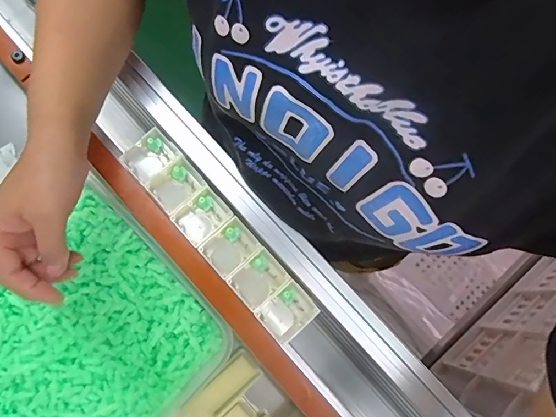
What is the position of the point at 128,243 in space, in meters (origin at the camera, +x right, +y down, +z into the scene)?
(-0.148, 0.035, 0.397)

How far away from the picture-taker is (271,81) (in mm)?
253

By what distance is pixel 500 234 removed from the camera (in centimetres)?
24.4

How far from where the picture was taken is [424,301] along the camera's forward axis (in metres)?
0.841

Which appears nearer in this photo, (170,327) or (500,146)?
(500,146)

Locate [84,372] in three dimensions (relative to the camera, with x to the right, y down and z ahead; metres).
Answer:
(-0.191, 0.162, 0.394)

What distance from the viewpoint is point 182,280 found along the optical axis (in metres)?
0.382

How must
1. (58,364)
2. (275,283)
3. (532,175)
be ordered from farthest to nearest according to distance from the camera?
1. (58,364)
2. (275,283)
3. (532,175)

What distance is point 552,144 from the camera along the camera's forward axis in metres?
0.188

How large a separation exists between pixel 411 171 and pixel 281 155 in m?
0.106

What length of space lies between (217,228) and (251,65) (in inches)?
5.68

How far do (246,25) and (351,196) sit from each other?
124 mm

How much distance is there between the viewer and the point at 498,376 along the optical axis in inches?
20.91

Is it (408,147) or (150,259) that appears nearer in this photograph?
(408,147)

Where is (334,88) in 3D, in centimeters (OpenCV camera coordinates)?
(3.0, -6.6, 23.2)

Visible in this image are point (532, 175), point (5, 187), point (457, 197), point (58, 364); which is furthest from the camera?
point (58, 364)

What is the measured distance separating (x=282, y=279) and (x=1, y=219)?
213 mm

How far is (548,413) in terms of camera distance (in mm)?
271

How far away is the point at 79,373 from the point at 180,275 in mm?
143

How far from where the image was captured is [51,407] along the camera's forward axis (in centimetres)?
37.5

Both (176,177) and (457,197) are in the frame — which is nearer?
(457,197)

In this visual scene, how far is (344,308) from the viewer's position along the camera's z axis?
40.1cm

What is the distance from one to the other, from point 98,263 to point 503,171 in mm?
358
